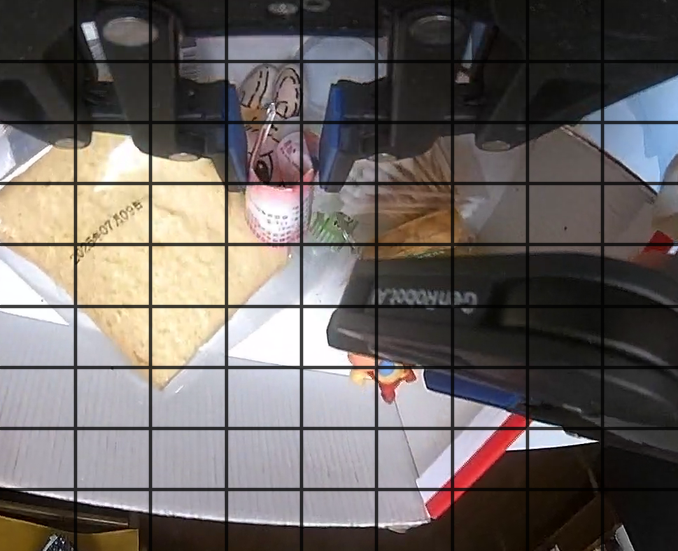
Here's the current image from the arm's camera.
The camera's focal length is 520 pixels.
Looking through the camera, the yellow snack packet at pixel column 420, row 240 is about 23 centimeters away.
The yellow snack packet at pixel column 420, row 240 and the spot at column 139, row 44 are 19 centimeters apart.
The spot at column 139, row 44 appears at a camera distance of 6 centimeters.
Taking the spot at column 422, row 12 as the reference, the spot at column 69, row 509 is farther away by 140 centimeters.
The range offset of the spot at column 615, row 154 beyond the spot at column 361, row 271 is 16 centimeters.
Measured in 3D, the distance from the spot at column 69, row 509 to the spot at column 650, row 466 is 229 centimeters.
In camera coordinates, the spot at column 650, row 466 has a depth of 184 centimeters.
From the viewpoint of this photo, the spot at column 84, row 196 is 15 centimeters away.
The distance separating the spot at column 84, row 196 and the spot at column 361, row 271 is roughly 9 centimeters.
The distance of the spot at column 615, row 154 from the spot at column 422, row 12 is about 28 centimeters.
